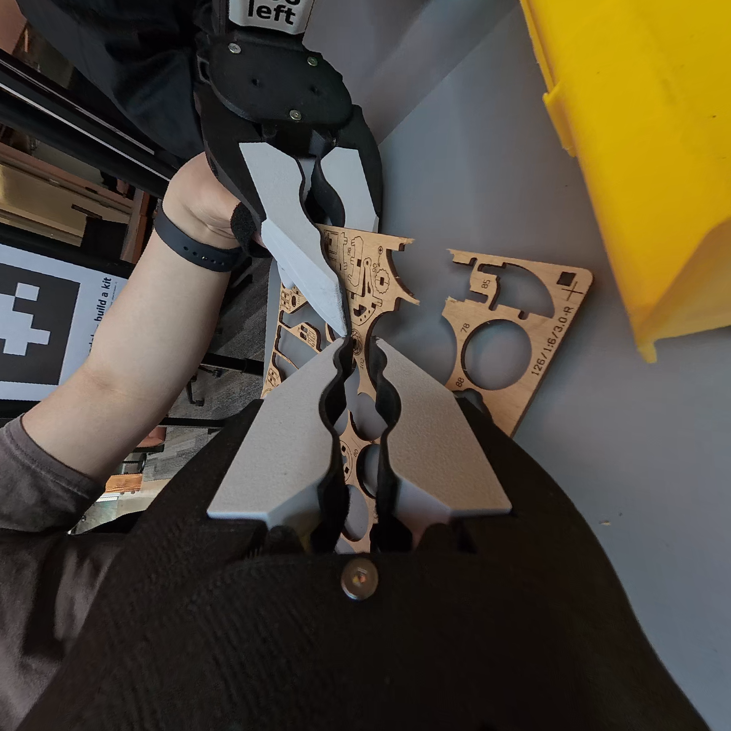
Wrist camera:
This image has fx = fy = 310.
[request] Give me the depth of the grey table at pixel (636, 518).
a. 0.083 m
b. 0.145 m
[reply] a
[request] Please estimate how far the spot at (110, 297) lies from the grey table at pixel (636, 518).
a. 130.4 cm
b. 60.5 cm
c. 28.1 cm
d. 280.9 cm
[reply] b
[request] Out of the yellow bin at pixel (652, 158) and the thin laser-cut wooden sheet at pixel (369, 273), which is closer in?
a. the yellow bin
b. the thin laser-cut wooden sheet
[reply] a
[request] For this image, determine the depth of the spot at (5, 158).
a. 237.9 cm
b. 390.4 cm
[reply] b
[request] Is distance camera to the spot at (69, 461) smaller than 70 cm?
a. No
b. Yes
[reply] b
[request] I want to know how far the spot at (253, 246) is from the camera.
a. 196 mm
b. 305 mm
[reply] a
